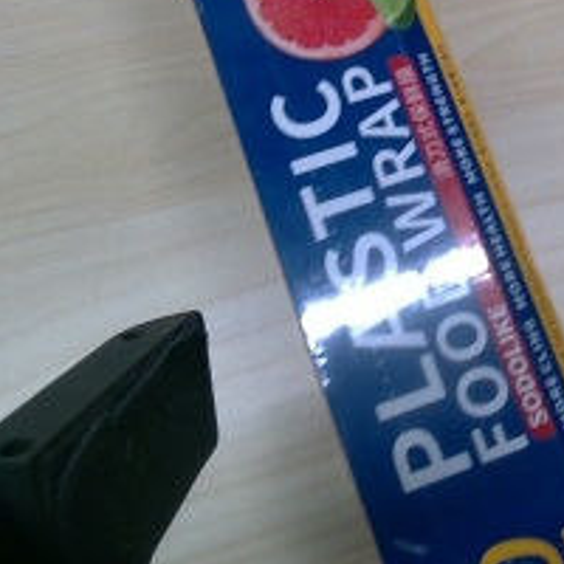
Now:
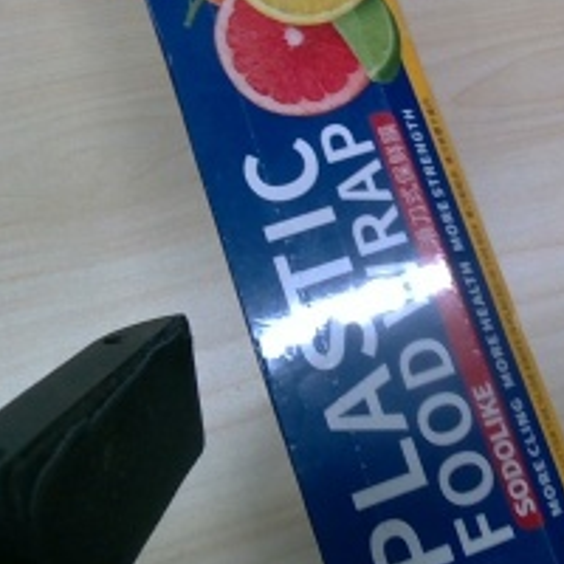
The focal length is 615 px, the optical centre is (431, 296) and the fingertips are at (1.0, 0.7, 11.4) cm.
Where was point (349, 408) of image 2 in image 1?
[372, 327]
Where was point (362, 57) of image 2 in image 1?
[380, 6]
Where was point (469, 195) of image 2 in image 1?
[482, 134]
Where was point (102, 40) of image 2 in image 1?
[130, 9]
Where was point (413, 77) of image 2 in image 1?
[427, 24]
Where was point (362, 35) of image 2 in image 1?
out of view
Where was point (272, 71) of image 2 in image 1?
[296, 19]
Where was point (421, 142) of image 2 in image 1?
[436, 83]
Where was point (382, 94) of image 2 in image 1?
[398, 39]
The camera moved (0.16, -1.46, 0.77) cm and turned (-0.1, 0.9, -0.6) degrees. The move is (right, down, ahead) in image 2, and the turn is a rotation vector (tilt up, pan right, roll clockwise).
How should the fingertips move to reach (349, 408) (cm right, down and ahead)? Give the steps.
Same point in image 1: (372, 327)
Lens distortion: small
Corrected for the turn = (372, 327) rotated by (0.1, -0.9, 0.6) degrees = (362, 325)
Parallax in y = 325 - 408 = -83 px
Pixels from centre = 325 - 296 = 29 px
Depth = (focal length × move down - pixels from centre × move ahead) / parallax = (615 × (-1.46) - 29 × 0.77) / (-83) = (-897.9 - 22.33) / (-83) = -920.23 / (-83) = 11.1 cm
Right of the camera = (x - centre x) × depth / focal length = (349 - 431) × 11.1 / 615 = -1.5 cm
Down from the camera = (y - centre y) × depth / focal length = (408 - 296) × 11.1 / 615 = 2.0 cm
From the fingertips = (right, down, depth) - fingertips = (-1.5, 2.0, 11.1) - (1.0, 0.7, 11.4) = (-2.5, 1.3, -0.3) cm
Between the fingers? maybe
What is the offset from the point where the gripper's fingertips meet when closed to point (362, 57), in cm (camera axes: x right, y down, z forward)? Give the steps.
Same point in image 1: (380, 6)
Lens distortion: small
Corrected for the turn = (380, 6) rotated by (0.1, -0.9, 0.6) degrees = (373, 4)
Parallax in y = 4 - 57 = -53 px
Pixels from centre = 4 - 296 = -292 px
Depth = (focal length × move down - pixels from centre × move ahead) / parallax = (615 × (-1.46) - (-292) × 0.77) / (-53) = (-897.9 - (-224.84)) / (-53) = -673.06 / (-53) = 12.7 cm
Right of the camera = (x - centre x) × depth / focal length = (362 - 431) × 12.7 / 615 = -1.4 cm
Down from the camera = (y - centre y) × depth / focal length = (57 - 296) × 12.7 / 615 = -4.9 cm
From the fingertips = (right, down, depth) - fingertips = (-1.4, -4.9, 12.7) - (1.0, 0.7, 11.4) = (-2.4, -5.6, 1.3) cm
Between the fingers? no
